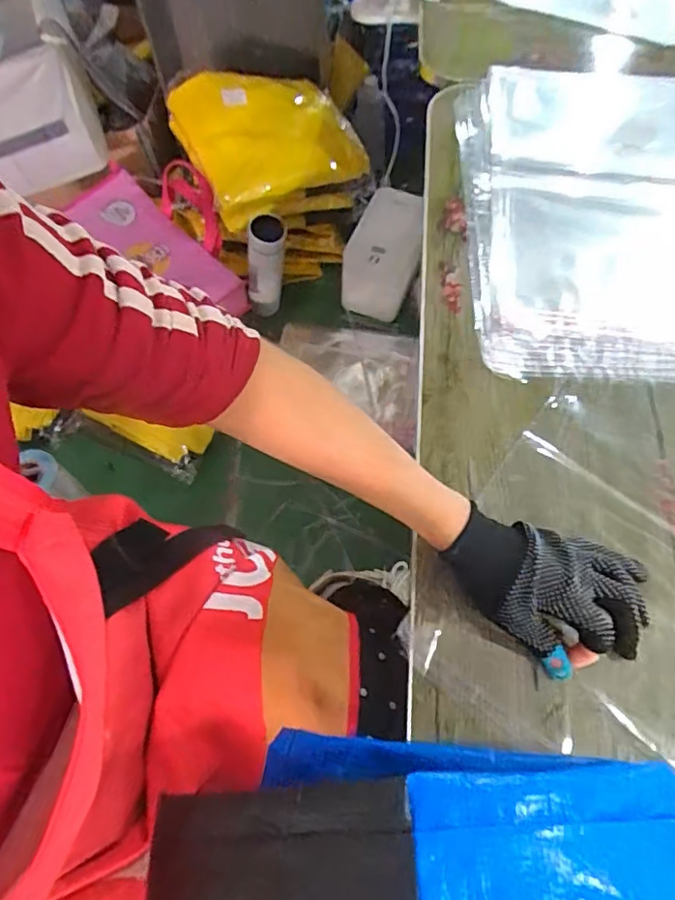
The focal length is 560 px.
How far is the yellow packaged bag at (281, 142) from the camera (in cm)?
89.3
